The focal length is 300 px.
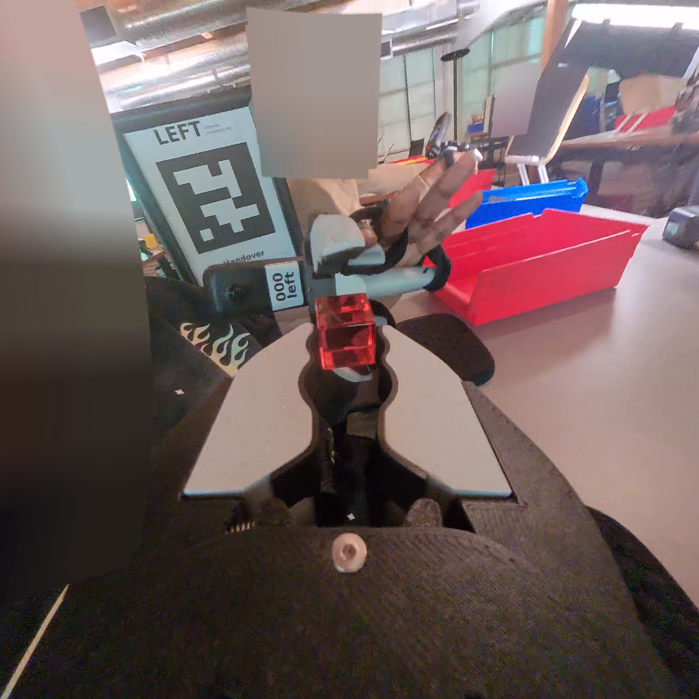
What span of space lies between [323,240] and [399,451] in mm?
109

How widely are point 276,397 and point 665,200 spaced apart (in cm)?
322.4

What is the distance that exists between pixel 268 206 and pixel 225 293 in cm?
39.7

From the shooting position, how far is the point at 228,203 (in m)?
0.538

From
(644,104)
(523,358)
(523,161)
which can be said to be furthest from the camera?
(644,104)

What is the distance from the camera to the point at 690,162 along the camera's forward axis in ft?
6.137

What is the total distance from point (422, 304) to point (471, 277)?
0.157 metres

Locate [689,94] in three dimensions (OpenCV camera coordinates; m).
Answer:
(2.317, -1.747, 2.025)

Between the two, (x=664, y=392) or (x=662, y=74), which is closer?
(x=664, y=392)

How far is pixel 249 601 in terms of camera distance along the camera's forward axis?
0.045 metres

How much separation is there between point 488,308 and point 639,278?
0.975 ft

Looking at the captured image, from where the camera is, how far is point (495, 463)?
0.070 meters

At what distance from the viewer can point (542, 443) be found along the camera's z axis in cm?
30.9

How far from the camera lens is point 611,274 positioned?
496mm

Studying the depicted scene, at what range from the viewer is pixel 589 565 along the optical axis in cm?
5.3

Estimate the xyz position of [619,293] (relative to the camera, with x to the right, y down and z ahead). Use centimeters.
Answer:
(45.4, -9.6, 50.2)

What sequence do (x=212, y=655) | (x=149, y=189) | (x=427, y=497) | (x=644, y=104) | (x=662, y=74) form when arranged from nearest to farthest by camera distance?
(x=212, y=655) → (x=427, y=497) → (x=149, y=189) → (x=662, y=74) → (x=644, y=104)

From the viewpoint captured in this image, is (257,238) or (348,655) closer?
(348,655)

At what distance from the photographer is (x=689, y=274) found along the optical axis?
50.8cm

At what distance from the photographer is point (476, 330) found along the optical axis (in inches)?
19.41

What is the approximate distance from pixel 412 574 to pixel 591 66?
1.106 meters

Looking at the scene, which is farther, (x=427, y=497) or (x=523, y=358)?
(x=523, y=358)

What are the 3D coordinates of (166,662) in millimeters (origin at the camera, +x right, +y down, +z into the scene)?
(-24, 41, 39)
